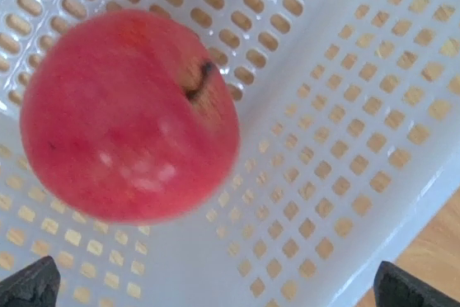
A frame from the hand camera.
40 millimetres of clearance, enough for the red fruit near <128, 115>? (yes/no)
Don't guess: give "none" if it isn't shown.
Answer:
No
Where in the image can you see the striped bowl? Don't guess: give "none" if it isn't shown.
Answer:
none
